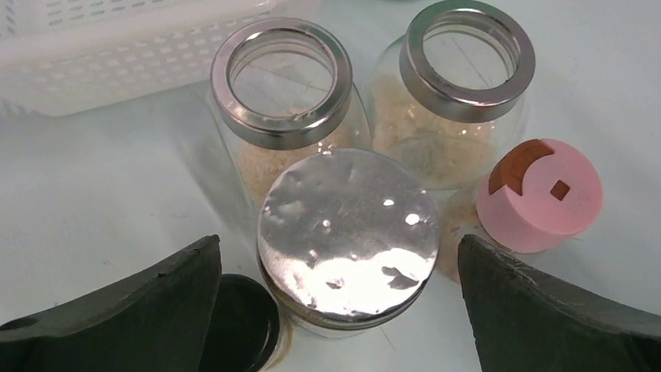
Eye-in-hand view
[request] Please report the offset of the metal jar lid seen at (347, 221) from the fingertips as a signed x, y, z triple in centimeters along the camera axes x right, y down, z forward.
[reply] 0.3, -1.1, -2.1
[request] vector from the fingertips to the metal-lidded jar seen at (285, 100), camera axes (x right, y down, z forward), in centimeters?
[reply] -2.6, -6.4, 4.9
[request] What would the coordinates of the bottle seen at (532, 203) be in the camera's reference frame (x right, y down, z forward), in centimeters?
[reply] 8.3, 0.4, 18.2
